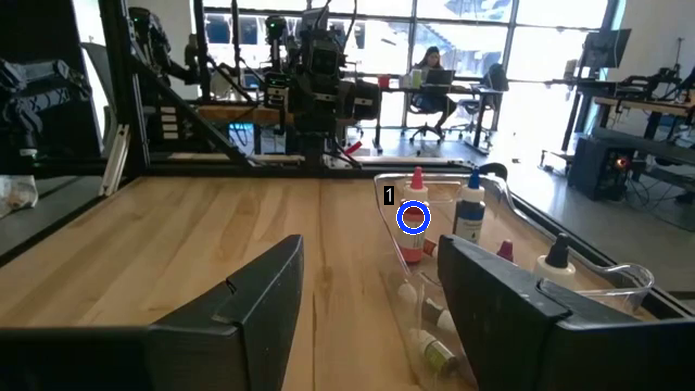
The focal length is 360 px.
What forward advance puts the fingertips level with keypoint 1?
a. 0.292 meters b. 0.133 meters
a

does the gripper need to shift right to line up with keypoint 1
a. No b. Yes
b

